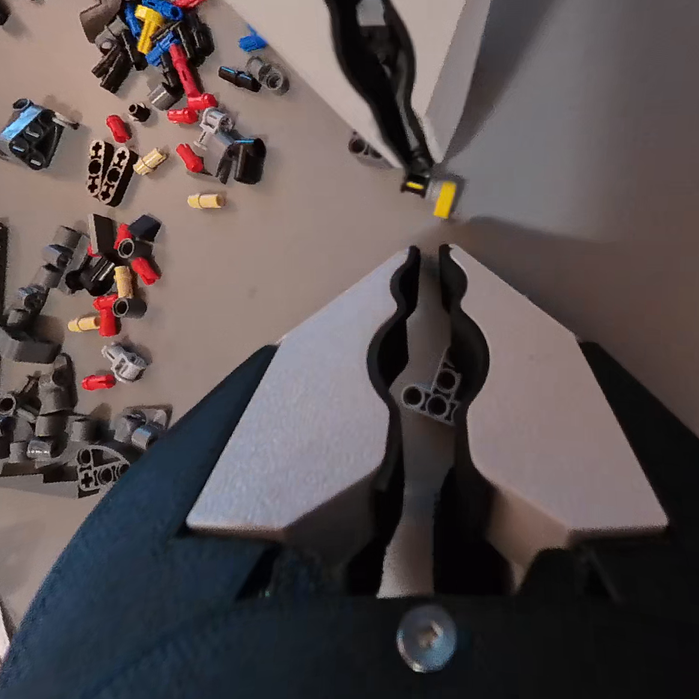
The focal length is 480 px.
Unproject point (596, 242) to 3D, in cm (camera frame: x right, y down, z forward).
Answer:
(7.3, -3.2, 12.9)

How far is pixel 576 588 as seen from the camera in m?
0.06

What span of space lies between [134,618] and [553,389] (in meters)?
0.07

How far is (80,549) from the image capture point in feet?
0.23

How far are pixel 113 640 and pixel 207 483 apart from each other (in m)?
0.02

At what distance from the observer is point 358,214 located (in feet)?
0.53

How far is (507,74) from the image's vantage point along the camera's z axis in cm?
14.0

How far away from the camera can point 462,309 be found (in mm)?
101

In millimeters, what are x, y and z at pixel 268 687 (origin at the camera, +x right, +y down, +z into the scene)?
(-7, 31, 51)

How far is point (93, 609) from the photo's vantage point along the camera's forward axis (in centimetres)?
6.4

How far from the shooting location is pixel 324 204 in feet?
0.55

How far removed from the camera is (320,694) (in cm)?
5.0

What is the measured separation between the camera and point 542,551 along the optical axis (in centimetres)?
5.9

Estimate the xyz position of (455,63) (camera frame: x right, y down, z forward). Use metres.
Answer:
(0.024, -0.064, 0.099)
